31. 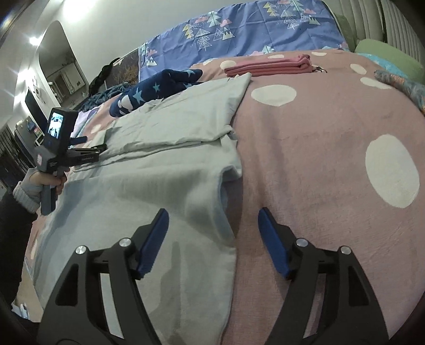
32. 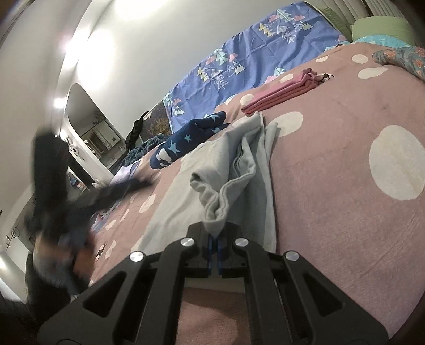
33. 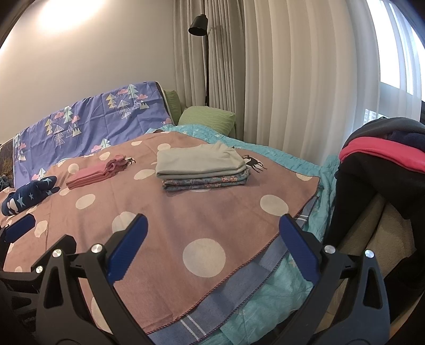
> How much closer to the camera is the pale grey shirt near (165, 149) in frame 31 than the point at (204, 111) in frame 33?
86.4 cm
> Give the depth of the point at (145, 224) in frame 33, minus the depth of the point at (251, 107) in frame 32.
-26.7 cm
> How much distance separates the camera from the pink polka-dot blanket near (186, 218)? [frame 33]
Around 29.7 cm
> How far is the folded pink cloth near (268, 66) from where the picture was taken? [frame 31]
Around 28.0 cm
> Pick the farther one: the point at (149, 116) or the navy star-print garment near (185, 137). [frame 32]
The point at (149, 116)
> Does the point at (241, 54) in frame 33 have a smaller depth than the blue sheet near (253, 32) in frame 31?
No
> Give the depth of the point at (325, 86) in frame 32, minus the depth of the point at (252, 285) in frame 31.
14.5 cm
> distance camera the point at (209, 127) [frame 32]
Around 53.3 cm
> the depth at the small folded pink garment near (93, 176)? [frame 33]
Around 44.3 cm
